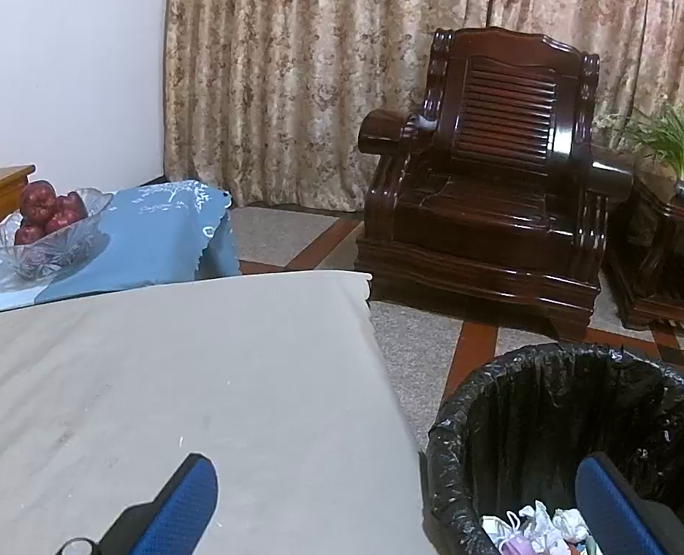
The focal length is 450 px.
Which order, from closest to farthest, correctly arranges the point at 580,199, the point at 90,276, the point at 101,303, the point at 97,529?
1. the point at 97,529
2. the point at 101,303
3. the point at 90,276
4. the point at 580,199

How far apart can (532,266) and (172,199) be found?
1.016 metres

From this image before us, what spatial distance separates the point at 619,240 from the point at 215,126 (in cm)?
212.2

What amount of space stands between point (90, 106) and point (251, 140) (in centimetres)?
90.1

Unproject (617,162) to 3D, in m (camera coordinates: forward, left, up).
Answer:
(1.091, -0.771, 0.359)

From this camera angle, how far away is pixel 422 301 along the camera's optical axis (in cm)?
153.8

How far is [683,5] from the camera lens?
4.186ft

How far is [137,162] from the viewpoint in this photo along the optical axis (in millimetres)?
2304

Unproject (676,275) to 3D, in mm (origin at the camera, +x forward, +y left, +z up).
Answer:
(1532, -1406, 55)

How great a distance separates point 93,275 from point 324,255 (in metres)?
1.274

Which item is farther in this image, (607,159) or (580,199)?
(580,199)

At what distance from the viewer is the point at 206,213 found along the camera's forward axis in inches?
41.81

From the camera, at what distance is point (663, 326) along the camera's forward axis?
55.38 inches

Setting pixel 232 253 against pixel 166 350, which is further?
pixel 232 253

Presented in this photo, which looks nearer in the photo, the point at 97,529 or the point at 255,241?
the point at 97,529

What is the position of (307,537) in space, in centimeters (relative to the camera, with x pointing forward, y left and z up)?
(27.8, 2.9, -18.1)

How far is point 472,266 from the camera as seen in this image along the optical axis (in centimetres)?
133.7

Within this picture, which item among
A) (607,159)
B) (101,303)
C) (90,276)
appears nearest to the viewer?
(101,303)

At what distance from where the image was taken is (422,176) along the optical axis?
1.642 m

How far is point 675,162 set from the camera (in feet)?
4.251

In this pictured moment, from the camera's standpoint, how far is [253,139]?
2326 millimetres

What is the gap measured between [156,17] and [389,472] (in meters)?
2.700

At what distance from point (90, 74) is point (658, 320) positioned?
2761mm
